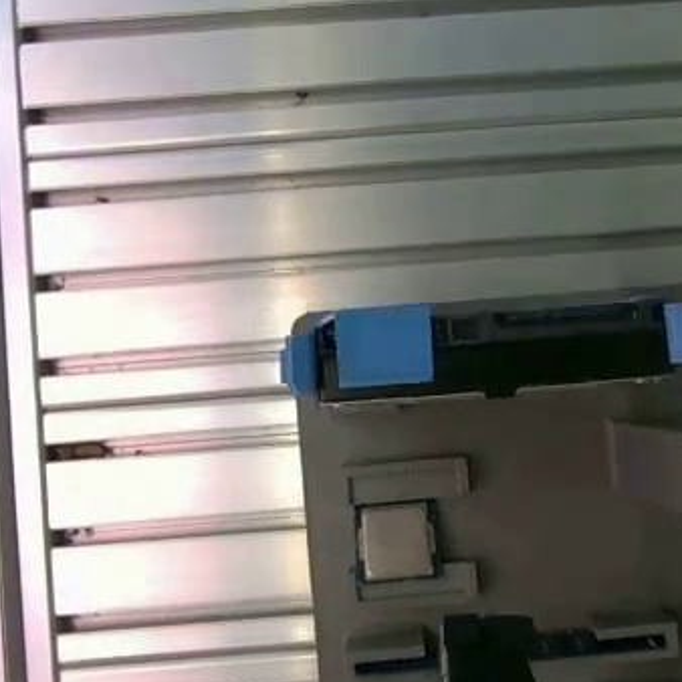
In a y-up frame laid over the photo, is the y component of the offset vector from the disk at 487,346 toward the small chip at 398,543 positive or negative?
negative
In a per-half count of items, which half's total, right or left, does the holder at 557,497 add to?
right
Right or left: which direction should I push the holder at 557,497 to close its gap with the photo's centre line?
left
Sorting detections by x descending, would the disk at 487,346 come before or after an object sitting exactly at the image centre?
before
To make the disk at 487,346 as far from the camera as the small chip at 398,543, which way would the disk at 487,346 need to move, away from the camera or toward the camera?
away from the camera
